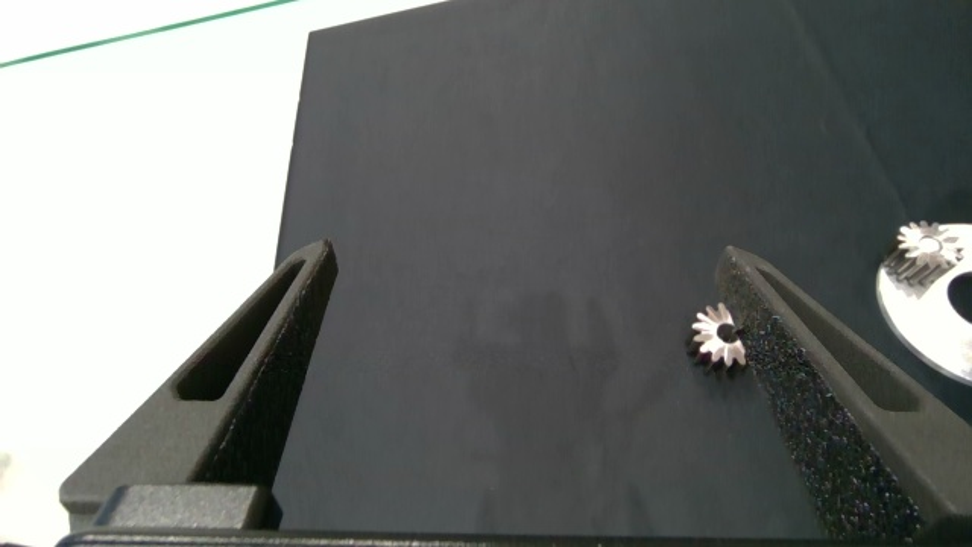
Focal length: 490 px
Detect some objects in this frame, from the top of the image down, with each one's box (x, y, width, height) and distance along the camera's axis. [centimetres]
- small metal gear: [884, 220, 79, 67], 36.3 cm
- small metal gear: [690, 302, 57, 66], 36.8 cm

